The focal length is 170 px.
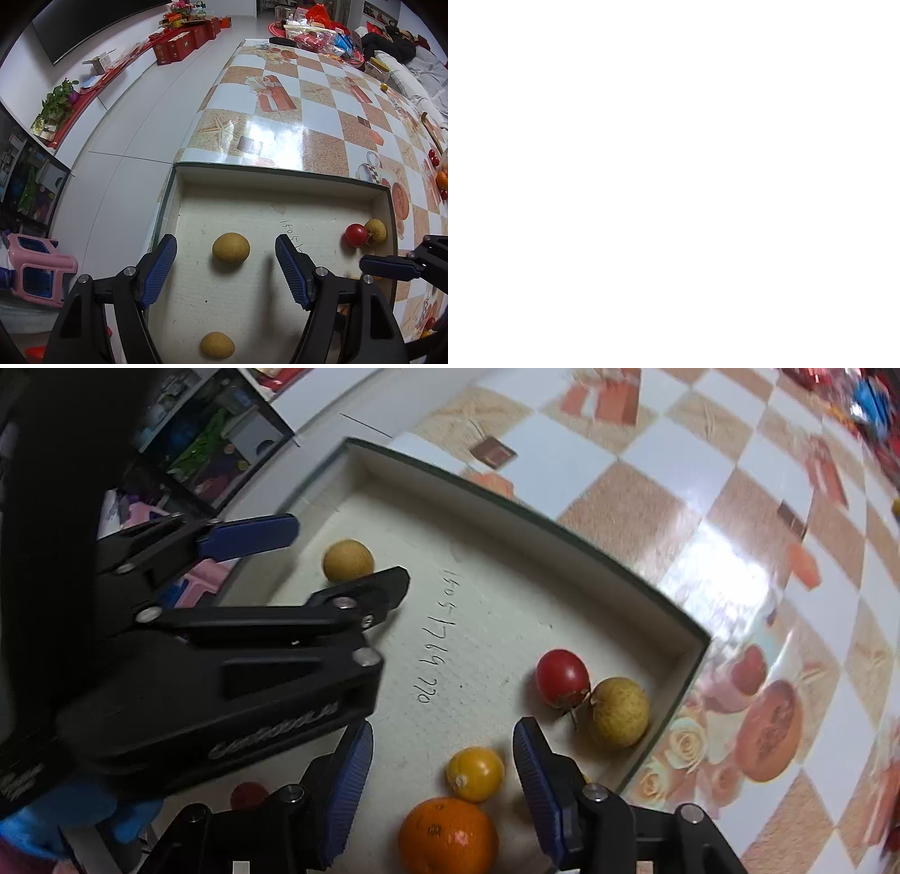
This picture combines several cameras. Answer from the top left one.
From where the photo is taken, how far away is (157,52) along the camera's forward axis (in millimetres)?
1260

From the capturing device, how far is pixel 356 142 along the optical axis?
0.180 meters

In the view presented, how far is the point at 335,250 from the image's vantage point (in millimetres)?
128

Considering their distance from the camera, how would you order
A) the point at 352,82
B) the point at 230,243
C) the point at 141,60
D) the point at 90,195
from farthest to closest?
the point at 141,60 → the point at 90,195 → the point at 352,82 → the point at 230,243

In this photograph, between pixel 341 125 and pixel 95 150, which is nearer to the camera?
pixel 341 125

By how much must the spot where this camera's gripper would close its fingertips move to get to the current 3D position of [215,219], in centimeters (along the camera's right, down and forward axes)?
(-0.9, -1.1, 1.6)

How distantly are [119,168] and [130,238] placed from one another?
437 millimetres

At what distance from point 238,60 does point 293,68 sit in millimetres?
110

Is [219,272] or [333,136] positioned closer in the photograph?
[219,272]

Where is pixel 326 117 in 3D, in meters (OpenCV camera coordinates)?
(0.143, -0.104, 0.198)

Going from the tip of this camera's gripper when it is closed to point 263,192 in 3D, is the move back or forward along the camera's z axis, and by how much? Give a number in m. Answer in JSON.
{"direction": "forward", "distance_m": 0.022}

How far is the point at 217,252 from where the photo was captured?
0.116 metres

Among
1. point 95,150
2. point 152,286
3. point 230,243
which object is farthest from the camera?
point 95,150

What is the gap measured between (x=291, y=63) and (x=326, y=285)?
378mm

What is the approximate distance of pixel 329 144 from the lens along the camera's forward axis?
0.180 metres

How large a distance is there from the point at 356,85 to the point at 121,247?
1052 mm

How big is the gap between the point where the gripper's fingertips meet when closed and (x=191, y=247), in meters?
0.032

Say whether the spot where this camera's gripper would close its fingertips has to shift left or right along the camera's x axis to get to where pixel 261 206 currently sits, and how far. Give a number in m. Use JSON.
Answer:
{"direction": "right", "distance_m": 0.032}

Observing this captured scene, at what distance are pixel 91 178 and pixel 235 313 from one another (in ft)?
3.905

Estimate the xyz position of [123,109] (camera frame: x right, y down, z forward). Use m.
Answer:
(-0.840, -0.670, 1.122)

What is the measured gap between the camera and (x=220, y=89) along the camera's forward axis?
0.728 feet

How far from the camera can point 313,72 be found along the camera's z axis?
25.1 centimetres

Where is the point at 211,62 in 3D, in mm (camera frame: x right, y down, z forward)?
(-136, -1238, 1319)

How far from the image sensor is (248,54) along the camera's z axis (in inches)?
10.88

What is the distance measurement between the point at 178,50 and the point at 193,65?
0.298 metres

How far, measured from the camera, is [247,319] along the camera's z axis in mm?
111

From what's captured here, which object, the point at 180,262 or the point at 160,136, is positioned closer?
the point at 180,262
